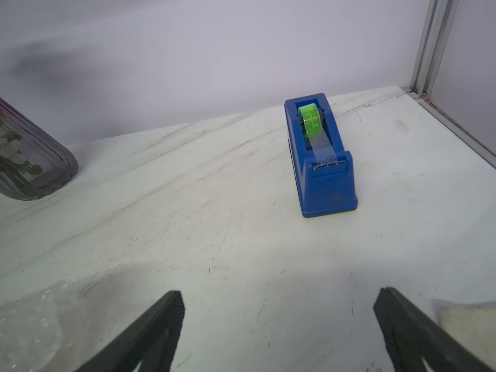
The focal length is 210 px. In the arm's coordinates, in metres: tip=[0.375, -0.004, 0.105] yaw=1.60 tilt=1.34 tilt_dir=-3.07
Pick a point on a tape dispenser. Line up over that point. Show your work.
Tape dispenser: pixel (325, 167)
Spot straight below the gripper: (296, 356)
Offset right in the picture ~ 0.039 m
Offset up in the picture ~ 0.118 m
Picture right, in the arm's axes = (cos(yaw), sin(yaw)) = (cos(1.60), sin(1.60)) = (-0.029, 1.000)
Picture up, in the arm's axes = (-sin(yaw), cos(yaw)) = (-1.000, -0.029)
Move = offset right * picture right + offset up * picture up = 0.039 * (-0.029, 1.000) + 0.118 * (-1.000, -0.029) = (-0.119, 0.036) m
Goal = tip + move = (0.375, -0.004) + (-0.119, 0.036) = (0.256, 0.032) m
Length of the move = sqrt((-0.119)**2 + 0.036**2) = 0.124 m
Already lined up (within 0.02 m)? 0.124 >= 0.02, so no
